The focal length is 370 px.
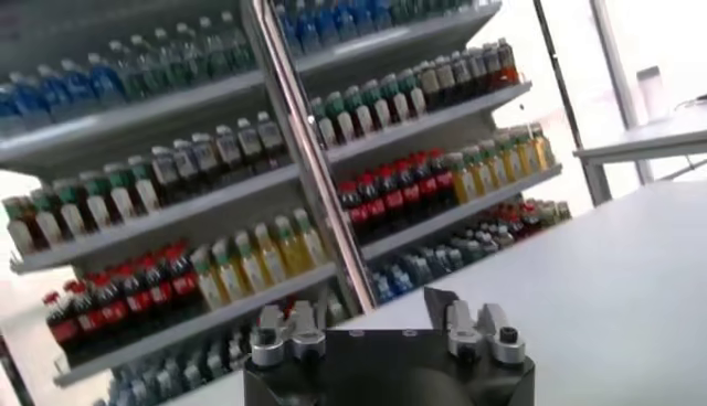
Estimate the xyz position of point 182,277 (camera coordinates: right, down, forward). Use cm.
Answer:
(-53.9, 21.6, 114.4)

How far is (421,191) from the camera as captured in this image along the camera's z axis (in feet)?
4.35

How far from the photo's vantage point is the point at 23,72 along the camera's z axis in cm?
132.6

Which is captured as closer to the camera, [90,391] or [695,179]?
[695,179]

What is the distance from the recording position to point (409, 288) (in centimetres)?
129.4

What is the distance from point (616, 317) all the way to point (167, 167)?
1.20 meters

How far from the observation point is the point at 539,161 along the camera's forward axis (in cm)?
143.1

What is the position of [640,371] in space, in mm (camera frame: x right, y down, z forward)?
(210, 119, 264)

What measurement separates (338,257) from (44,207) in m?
0.90

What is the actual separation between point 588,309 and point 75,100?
141.0 cm

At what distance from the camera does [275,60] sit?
3.537ft

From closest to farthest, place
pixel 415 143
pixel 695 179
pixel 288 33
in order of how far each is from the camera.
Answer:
1. pixel 695 179
2. pixel 288 33
3. pixel 415 143

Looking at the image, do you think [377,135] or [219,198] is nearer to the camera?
[219,198]

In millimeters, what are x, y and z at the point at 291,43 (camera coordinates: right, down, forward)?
(-220, -583, 1279)

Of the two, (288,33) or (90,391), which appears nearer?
(288,33)

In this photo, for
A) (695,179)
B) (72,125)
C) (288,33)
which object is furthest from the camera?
(288,33)

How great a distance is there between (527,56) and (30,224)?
235.1cm

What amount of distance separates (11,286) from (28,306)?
4.31 inches

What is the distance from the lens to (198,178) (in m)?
1.19

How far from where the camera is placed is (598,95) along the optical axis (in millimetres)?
2171

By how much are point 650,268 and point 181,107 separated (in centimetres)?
123.3

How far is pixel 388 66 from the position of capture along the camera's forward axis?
5.008 ft

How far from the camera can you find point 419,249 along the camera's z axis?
4.812 feet
